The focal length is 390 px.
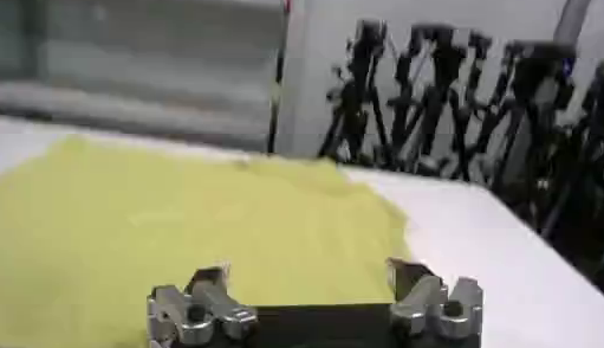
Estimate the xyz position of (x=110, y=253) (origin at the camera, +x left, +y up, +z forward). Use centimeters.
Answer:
(17.8, -7.4, 35.9)

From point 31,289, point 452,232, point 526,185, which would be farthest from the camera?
point 526,185

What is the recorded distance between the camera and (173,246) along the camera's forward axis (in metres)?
0.39

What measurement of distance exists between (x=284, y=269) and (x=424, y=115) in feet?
3.34

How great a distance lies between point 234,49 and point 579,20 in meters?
1.35

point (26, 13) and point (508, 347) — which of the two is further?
point (26, 13)

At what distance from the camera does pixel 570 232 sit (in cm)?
129.4

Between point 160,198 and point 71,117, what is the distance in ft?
4.01

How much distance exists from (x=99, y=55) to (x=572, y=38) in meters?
1.83

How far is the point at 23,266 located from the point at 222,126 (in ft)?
2.73

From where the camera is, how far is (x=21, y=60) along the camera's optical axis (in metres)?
1.38

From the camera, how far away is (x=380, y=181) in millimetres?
665

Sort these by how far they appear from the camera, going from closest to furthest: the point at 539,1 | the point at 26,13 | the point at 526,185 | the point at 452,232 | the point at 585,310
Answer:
1. the point at 585,310
2. the point at 452,232
3. the point at 526,185
4. the point at 26,13
5. the point at 539,1

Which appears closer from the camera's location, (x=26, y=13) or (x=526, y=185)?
(x=526, y=185)

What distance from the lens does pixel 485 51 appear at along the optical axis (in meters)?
1.28

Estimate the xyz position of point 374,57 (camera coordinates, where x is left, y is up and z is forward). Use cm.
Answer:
(-19.7, 31.7, 108.2)

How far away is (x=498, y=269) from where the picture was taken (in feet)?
1.44

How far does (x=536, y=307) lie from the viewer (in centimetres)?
37.8

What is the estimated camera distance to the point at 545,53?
116.5 cm

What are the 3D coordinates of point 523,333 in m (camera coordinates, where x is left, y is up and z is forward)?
(-0.195, -0.140, 0.338)

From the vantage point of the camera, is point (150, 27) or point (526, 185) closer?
point (526, 185)

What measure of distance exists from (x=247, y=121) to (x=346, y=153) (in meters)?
0.32

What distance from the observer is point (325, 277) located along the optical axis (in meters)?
0.38
